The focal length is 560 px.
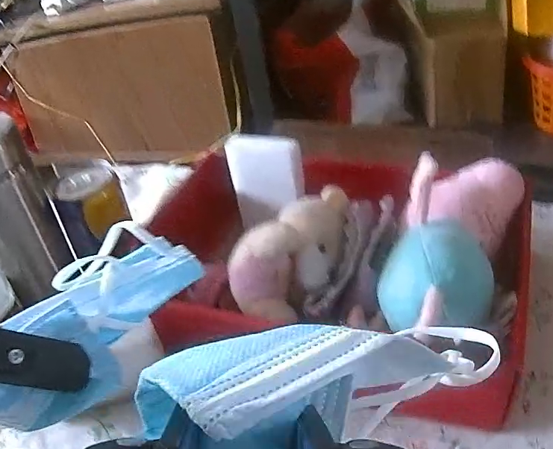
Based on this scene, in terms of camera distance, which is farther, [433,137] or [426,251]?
[433,137]

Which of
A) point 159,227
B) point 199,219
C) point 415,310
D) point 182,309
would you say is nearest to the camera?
point 415,310

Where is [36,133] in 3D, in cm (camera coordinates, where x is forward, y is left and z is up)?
(100.9, 46.1, 18.6)

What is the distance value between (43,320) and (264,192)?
10.95 inches

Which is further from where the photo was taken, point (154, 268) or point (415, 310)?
point (415, 310)

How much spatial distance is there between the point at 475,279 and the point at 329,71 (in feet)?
1.970

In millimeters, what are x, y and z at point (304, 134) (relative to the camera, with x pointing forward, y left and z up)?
(684, -35, 111)

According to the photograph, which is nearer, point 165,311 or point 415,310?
point 415,310

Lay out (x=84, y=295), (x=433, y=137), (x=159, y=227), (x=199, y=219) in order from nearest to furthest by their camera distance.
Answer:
(x=84, y=295)
(x=159, y=227)
(x=199, y=219)
(x=433, y=137)

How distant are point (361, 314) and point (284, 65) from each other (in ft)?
1.820

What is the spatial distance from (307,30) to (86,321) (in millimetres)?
720

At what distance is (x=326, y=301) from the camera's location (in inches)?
14.28

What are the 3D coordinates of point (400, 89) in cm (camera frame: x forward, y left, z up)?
(87.2, -20.0, 22.0)

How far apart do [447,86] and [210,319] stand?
630mm

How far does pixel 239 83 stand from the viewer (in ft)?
2.812

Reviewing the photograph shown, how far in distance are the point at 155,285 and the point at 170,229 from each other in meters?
0.240

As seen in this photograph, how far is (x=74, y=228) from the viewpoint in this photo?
419 millimetres

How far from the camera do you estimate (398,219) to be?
40.3 cm

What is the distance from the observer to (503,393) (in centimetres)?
29.5

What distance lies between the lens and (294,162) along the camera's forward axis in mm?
439

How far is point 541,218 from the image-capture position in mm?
476

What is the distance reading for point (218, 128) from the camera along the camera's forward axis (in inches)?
34.70

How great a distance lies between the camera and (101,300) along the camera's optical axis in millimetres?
217
